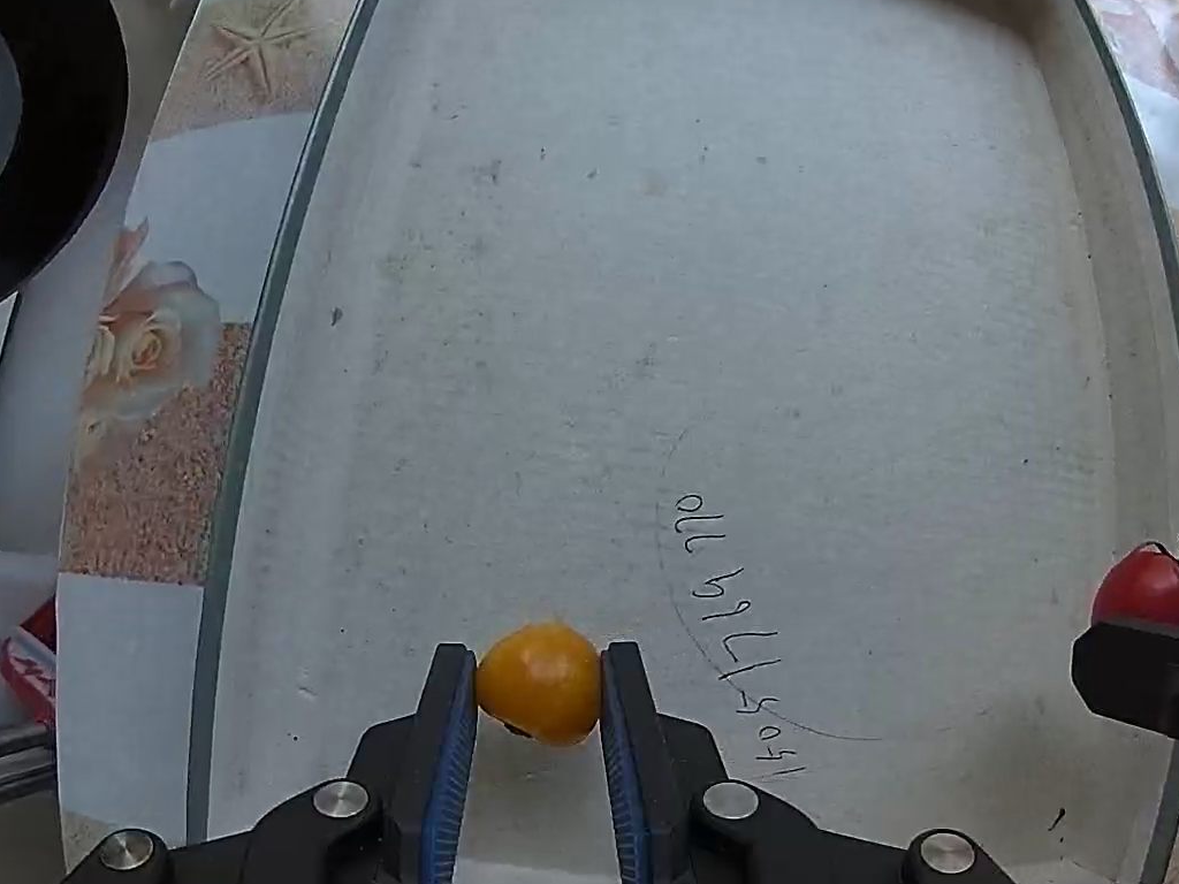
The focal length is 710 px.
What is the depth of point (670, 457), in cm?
14.5
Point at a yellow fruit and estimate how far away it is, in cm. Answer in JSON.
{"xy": [541, 673], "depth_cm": 11.3}
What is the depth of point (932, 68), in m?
0.16
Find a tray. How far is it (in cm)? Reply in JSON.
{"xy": [720, 295], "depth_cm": 15.1}
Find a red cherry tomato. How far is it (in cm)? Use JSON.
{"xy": [1149, 565], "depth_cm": 10.1}
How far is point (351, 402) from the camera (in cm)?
15.1
